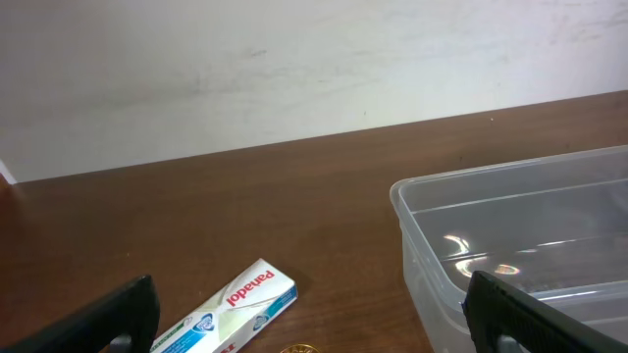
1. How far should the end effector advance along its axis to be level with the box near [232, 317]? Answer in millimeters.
109
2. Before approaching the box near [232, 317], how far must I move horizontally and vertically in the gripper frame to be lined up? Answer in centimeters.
left 6.7 and down 14.1
